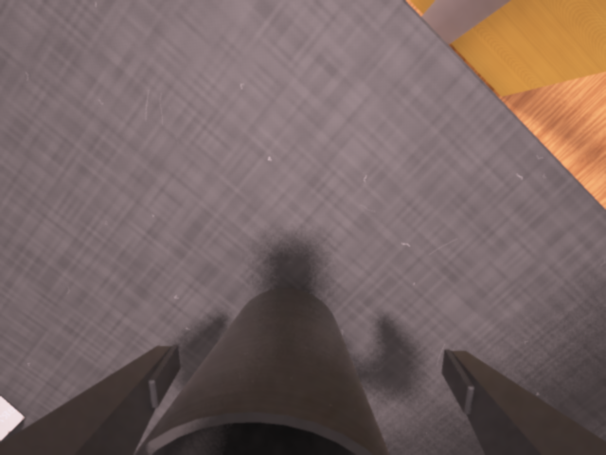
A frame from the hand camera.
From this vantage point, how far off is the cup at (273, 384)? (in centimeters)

9.6

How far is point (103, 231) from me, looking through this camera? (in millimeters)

181

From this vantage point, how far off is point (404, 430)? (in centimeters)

20.8

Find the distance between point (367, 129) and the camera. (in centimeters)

16.5

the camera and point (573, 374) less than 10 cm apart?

no

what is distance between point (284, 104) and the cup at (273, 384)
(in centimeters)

12.4

